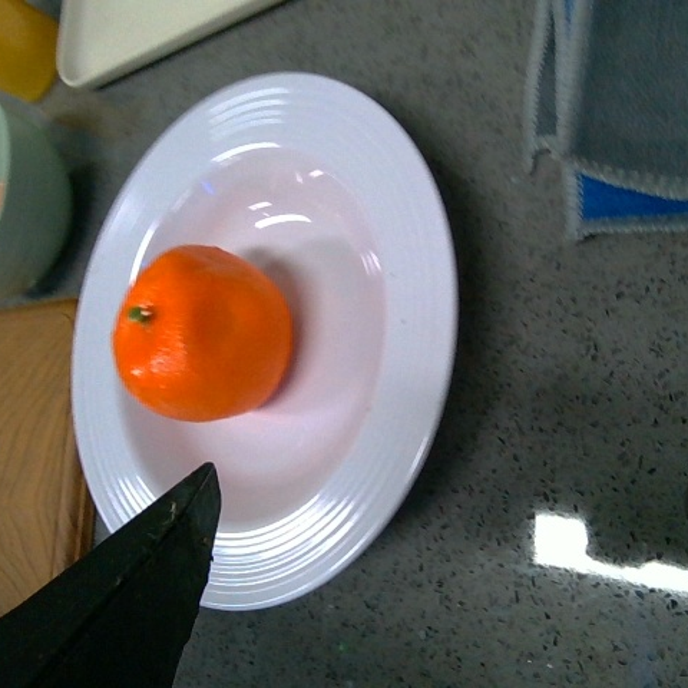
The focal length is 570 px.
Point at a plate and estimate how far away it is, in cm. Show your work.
Location: (290, 172)
Edges: (265, 75), (265, 607)
Apparent span = 607 - 75 = 532 px
True span ≈ 21.8 cm
Depth = focal length * true span / apparent span = 570 * 21.8 / 532 = 23.4 cm
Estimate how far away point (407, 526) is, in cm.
22.0
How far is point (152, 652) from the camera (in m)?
0.08
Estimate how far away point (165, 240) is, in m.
0.28
